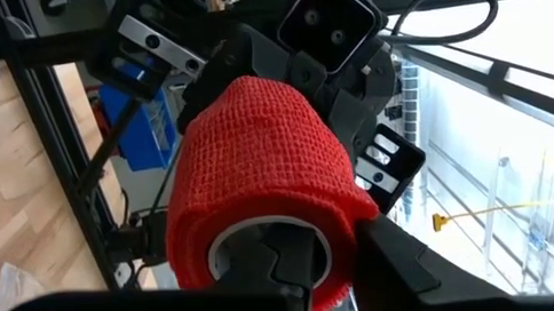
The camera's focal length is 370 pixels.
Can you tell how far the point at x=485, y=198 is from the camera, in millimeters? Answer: 3400 millimeters
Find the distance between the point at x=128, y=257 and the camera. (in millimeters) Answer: 689 millimeters
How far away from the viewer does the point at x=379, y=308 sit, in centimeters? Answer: 7 centimeters
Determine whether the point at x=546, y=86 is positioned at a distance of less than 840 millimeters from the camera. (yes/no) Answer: no
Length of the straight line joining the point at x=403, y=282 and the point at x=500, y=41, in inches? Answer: 124 inches
